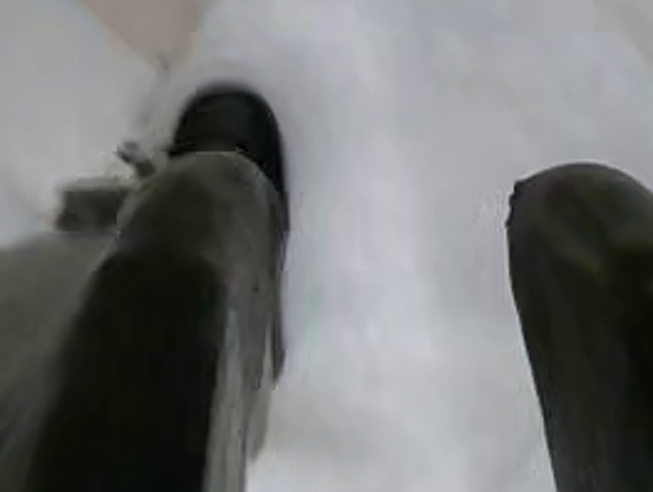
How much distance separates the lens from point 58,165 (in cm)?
63.5

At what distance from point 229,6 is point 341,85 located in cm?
8.5

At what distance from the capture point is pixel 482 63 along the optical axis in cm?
61.8

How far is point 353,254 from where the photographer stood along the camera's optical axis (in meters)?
0.646

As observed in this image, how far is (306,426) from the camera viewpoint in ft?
2.196

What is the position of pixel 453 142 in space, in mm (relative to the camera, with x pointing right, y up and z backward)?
(79, 67, -629)

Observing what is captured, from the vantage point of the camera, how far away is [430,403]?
662mm

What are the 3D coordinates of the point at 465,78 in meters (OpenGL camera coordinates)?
(0.086, 0.107, -0.621)

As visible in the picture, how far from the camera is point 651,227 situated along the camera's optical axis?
8.1 centimetres

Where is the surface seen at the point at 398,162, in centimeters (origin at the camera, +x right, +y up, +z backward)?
(4.5, 5.4, -63.2)

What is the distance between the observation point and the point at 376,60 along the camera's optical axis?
61.9cm

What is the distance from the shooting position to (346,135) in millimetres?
630

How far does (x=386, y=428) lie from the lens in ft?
2.189

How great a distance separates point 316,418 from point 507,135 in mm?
222
